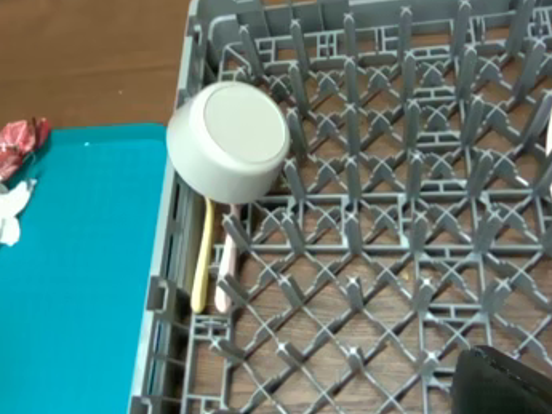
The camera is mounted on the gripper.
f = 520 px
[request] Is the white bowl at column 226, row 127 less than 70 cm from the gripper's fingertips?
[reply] Yes
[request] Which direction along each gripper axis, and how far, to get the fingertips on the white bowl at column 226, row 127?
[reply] Right by 1.3 cm / down by 7.5 cm / forward by 36.3 cm
